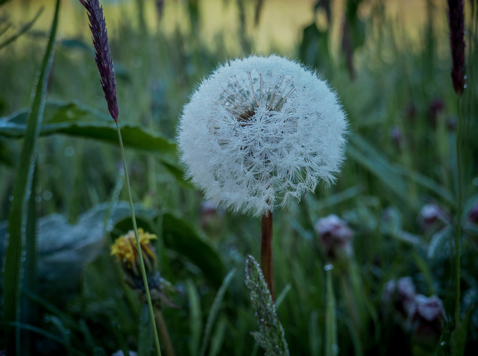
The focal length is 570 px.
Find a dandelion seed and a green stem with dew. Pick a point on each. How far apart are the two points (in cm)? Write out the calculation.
Dandelion seed: at (261, 134), depth ≈ 16.6 cm
Green stem with dew: at (458, 205), depth ≈ 14.8 cm
Difference in the image plane ≈ 5.4 cm
Depth difference = 16.6 − 14.8 = 1.8 cm
Distance = √(difference in the image plane² + depth difference²) = √(5.4² + 1.8²) = 5.7 cm
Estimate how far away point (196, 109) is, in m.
0.172
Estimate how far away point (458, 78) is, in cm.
14.6
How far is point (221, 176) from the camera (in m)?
0.168
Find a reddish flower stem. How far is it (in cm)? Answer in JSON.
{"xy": [267, 252], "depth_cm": 16.7}
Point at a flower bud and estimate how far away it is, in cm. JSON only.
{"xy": [132, 254], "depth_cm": 17.3}
